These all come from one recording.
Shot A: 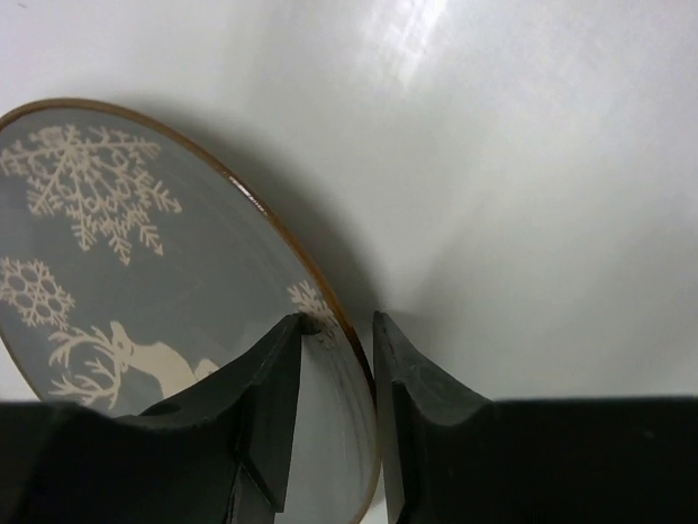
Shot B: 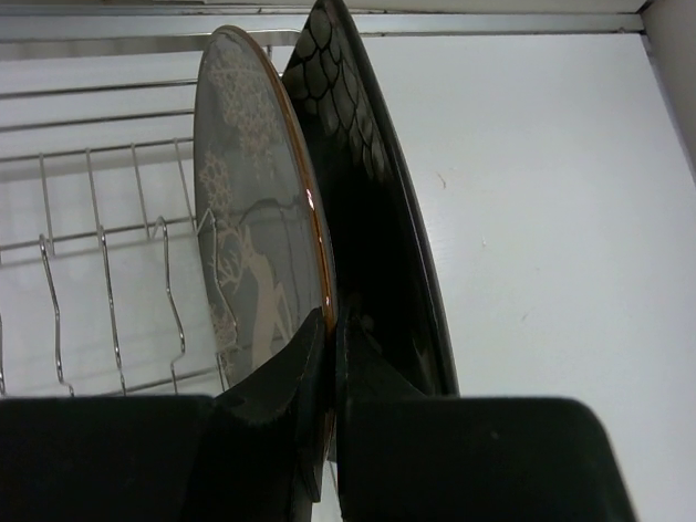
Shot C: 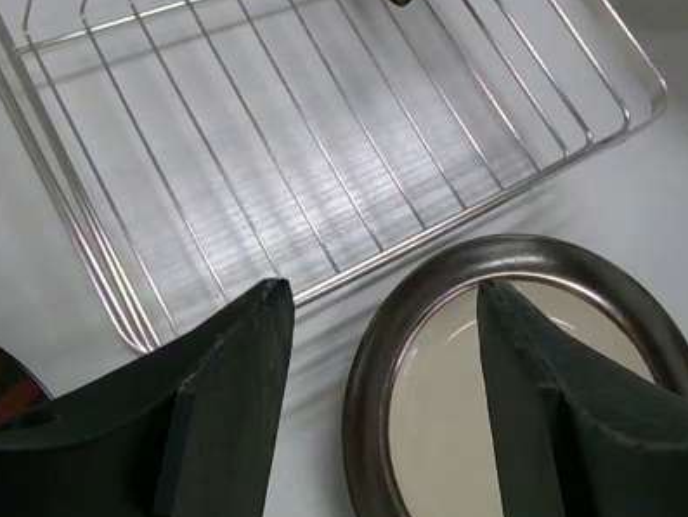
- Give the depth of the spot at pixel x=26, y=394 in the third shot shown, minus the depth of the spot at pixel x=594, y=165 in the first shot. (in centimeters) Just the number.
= 22.3
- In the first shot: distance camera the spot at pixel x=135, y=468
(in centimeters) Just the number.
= 4.3
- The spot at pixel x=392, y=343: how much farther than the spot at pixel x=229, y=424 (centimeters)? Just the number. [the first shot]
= 5.0
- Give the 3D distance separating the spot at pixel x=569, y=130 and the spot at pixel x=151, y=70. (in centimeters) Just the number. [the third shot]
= 28.2
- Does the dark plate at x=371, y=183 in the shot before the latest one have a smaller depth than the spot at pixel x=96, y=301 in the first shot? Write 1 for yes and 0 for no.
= 1
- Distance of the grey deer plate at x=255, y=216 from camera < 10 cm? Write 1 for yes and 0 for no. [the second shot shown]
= 0
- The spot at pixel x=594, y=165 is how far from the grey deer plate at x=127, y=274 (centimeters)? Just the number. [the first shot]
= 17.3
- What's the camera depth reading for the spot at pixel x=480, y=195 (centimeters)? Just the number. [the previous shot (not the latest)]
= 40.7
